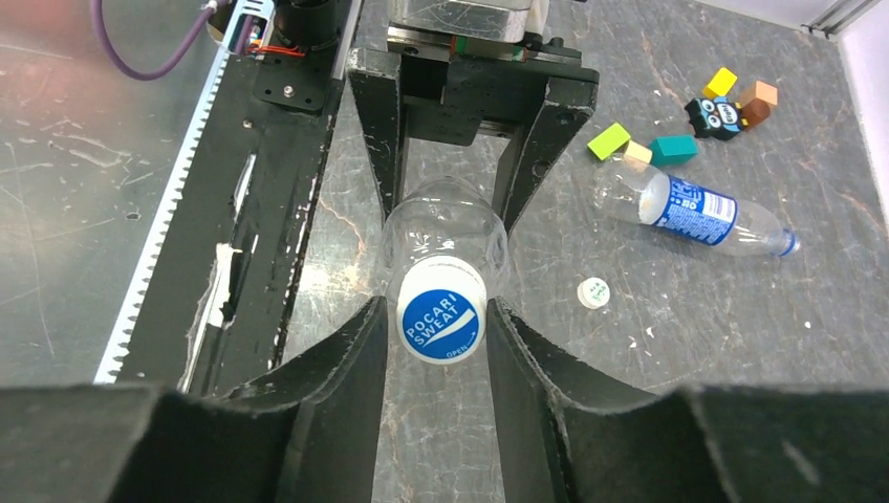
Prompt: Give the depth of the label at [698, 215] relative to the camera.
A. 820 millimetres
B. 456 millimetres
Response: B. 456 millimetres

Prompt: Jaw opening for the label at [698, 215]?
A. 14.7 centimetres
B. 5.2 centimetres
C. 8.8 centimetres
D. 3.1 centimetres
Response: B. 5.2 centimetres

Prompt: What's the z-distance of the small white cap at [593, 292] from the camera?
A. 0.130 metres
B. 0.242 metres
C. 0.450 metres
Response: C. 0.450 metres

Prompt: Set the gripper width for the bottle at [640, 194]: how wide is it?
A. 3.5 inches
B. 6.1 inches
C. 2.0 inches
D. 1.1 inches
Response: C. 2.0 inches

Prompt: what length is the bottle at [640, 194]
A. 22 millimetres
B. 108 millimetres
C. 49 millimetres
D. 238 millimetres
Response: D. 238 millimetres

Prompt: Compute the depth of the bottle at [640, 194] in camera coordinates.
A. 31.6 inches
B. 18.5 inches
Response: B. 18.5 inches

